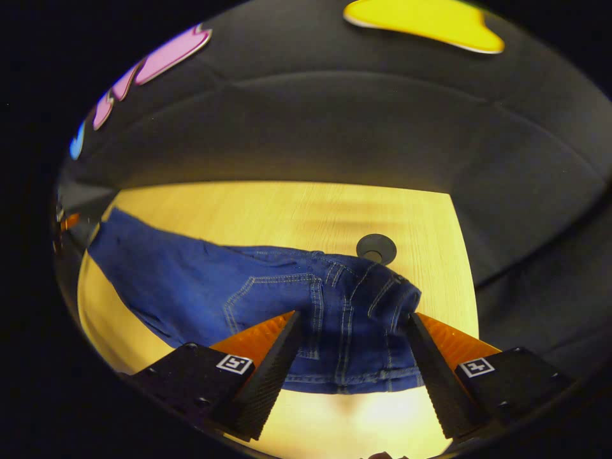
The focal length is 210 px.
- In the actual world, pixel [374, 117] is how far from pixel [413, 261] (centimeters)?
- 27cm
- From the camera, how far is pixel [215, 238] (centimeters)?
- 38cm
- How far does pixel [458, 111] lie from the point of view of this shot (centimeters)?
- 15cm
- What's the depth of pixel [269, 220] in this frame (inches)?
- 15in
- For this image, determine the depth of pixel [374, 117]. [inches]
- 8in
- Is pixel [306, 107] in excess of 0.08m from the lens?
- Yes
